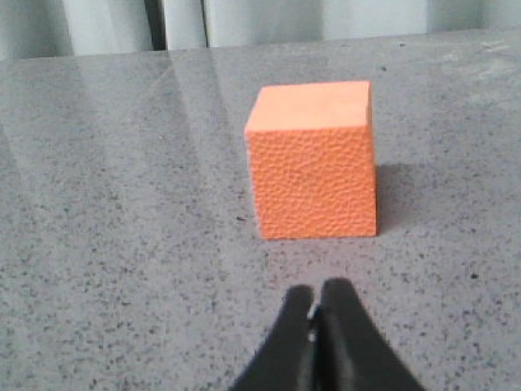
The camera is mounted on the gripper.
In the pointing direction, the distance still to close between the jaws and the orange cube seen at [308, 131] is 0.173 meters.
